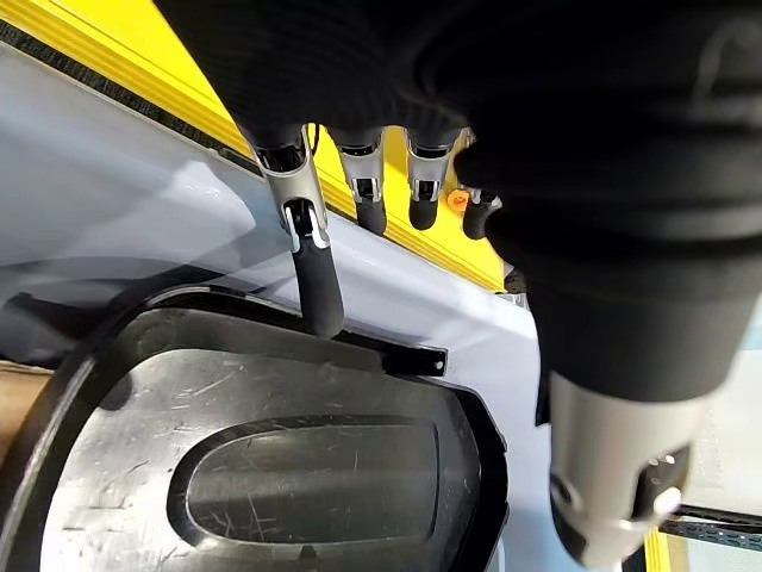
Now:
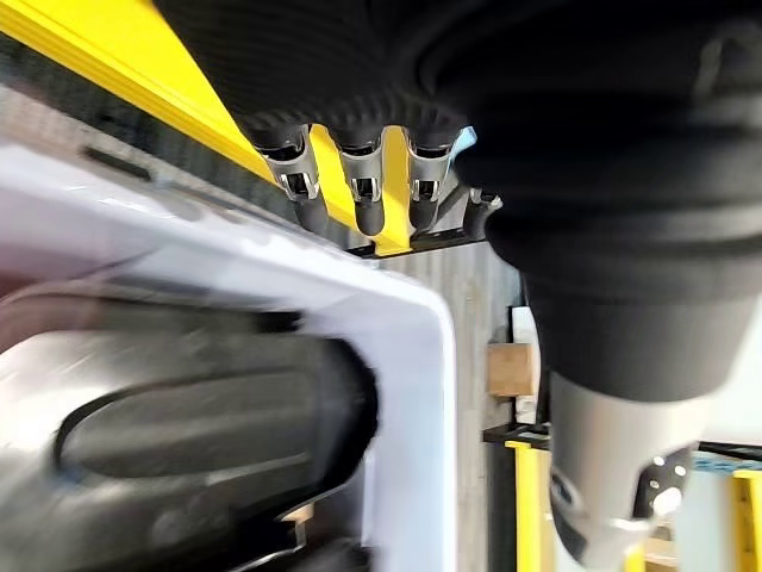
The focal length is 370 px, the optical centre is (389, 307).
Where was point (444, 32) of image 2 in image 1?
on the gripper
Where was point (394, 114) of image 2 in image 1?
on the gripper
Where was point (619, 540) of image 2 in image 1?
on the gripper
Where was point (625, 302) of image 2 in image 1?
on the gripper
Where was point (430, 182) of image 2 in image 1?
on the gripper
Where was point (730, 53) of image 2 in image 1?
on the gripper
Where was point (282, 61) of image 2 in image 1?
on the gripper
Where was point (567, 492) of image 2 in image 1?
on the gripper
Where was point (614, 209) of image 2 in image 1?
on the gripper
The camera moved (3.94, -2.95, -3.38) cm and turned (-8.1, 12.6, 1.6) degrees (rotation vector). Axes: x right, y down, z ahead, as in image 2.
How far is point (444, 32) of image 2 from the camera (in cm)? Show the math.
Match in image 1: it moves with the camera, so can't triangulate
Depth by eye ≈ 4.9 cm
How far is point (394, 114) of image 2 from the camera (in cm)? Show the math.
Match in image 1: it moves with the camera, so can't triangulate
Depth by eye ≈ 7.4 cm
